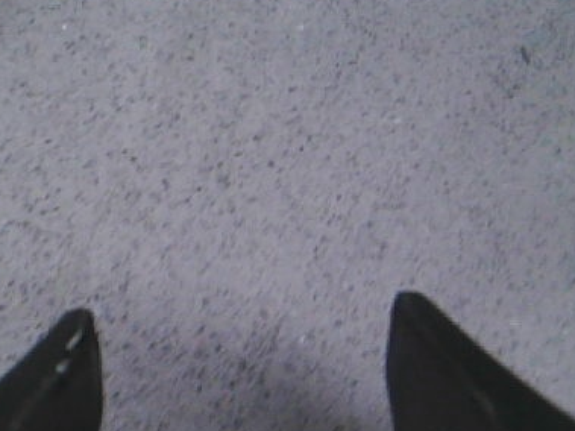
Relative to the camera, the spot at pixel x=486, y=419 sits at a depth of 3.2 inches.
The Euclidean distance from the spot at pixel x=305, y=31 to the spot at pixel x=419, y=272 measures 5.2 inches.
The image puts the spot at pixel x=305, y=31 at a depth of 14.6 inches.
